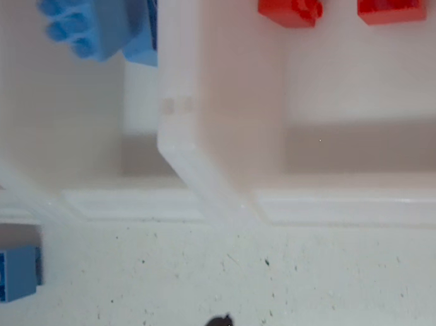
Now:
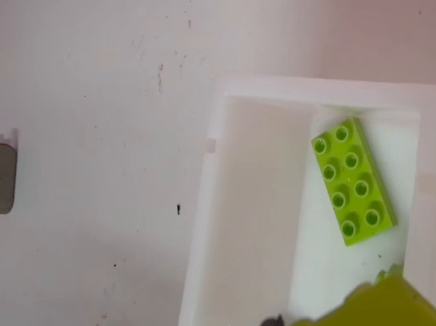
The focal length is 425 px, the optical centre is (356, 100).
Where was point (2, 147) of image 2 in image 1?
out of view
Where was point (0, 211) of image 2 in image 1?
out of view
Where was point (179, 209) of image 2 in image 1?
out of view
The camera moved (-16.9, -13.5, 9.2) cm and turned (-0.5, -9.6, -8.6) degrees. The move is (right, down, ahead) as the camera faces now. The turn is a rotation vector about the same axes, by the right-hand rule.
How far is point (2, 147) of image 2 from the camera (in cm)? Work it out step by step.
Same point in image 1: out of view, so can't triangulate
Estimated depth ≈ 42.8 cm
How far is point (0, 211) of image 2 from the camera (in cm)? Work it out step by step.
Same point in image 1: out of view, so can't triangulate
Estimated depth ≈ 42.3 cm
